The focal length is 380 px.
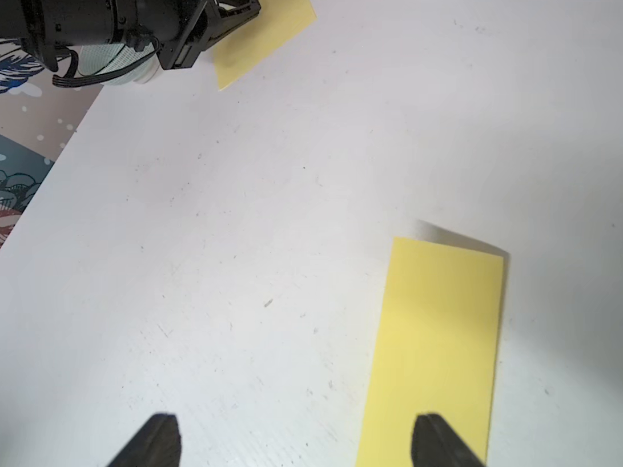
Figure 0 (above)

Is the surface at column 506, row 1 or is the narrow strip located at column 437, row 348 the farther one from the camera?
surface at column 506, row 1

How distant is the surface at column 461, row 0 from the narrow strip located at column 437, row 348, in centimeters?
23.6

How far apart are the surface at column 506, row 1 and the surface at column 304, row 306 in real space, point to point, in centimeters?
24.2

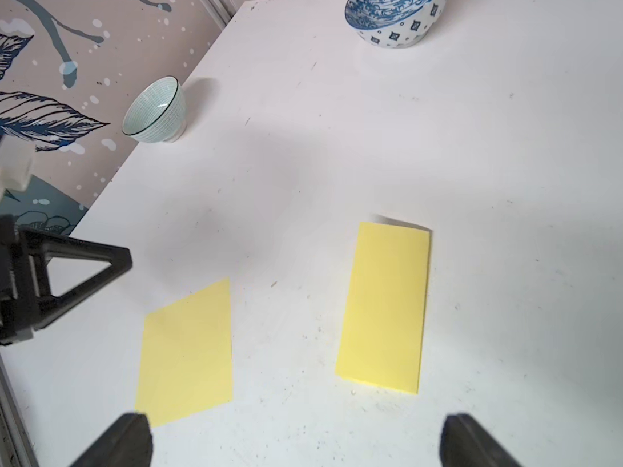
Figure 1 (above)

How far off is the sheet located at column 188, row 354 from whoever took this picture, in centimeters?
38.9

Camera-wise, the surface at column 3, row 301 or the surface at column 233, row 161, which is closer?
surface at column 3, row 301

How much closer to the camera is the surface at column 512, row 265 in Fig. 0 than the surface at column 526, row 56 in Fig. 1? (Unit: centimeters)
15.5

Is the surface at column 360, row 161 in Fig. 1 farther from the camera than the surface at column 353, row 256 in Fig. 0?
Yep

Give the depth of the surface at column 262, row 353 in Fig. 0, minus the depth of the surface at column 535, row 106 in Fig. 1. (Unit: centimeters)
-7.1

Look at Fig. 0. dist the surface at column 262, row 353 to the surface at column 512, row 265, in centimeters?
16.4

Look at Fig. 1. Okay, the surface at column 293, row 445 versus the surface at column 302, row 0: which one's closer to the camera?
surface at column 293, row 445

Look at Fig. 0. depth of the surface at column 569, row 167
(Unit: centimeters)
21.7

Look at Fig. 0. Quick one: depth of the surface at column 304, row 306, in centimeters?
26.6

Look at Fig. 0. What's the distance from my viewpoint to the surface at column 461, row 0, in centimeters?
28.5

